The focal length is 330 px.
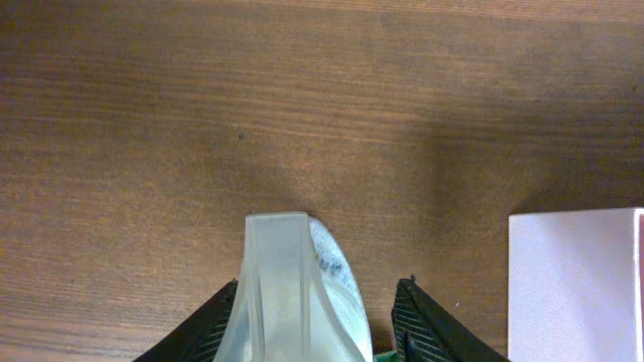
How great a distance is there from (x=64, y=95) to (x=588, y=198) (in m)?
0.399

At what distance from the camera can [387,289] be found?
22.4 cm

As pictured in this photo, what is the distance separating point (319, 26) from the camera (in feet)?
0.838

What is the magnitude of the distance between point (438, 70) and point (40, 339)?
345mm

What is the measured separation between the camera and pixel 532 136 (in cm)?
23.7

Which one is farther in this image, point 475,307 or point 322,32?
point 322,32

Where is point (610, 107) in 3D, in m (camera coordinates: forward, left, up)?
(0.238, -0.211, 0.055)

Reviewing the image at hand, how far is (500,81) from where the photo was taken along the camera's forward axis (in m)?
0.244

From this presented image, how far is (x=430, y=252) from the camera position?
0.227m

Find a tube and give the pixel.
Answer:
(300, 266)

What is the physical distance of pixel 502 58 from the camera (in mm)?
247

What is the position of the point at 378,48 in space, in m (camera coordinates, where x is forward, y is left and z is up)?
(0.251, -0.043, 0.103)

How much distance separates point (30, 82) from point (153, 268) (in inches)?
7.12

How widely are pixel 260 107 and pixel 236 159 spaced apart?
0.142 feet

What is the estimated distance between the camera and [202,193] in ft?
0.782

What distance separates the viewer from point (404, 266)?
0.742 feet
